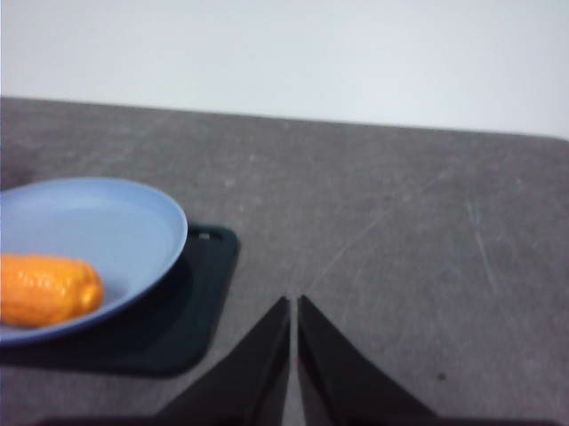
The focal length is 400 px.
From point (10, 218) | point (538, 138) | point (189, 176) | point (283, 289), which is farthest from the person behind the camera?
point (538, 138)

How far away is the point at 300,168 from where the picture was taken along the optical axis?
0.525 m

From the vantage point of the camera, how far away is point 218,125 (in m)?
0.647

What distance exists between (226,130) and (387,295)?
0.411m

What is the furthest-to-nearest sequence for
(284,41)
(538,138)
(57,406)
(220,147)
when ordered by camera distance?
(538,138) > (284,41) > (220,147) > (57,406)

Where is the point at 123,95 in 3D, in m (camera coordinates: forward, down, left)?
(0.700, -0.203, 0.292)

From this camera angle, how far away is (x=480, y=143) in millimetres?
647

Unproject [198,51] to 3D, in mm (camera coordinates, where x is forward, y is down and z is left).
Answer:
(660, -263, 152)

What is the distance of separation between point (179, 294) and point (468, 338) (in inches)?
8.34

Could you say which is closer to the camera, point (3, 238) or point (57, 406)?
point (57, 406)

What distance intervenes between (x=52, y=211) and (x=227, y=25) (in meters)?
0.417

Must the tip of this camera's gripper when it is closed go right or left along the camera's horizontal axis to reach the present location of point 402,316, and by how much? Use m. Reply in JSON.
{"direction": "right", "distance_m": 0.082}

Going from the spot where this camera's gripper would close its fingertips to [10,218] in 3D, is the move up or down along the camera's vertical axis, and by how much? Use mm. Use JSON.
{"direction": "up", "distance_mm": 24}

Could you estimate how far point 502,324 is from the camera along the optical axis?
0.984ft

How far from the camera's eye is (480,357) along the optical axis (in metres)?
0.272

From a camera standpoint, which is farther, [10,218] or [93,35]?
[93,35]

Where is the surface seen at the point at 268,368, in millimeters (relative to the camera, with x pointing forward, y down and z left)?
(81, 32, 5)

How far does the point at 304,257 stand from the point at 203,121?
39.1 cm

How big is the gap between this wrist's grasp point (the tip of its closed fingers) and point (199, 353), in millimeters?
156

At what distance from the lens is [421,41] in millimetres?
633

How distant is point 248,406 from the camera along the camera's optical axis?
0.068 meters

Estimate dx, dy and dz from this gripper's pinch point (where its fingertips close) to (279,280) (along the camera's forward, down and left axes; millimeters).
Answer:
(205, 26, 11)

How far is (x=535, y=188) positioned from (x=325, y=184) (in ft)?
0.884

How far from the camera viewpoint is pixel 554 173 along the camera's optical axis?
55.8 cm

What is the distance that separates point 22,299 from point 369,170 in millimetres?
407

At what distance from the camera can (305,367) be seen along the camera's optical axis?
99mm

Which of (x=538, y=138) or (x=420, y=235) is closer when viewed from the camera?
(x=420, y=235)
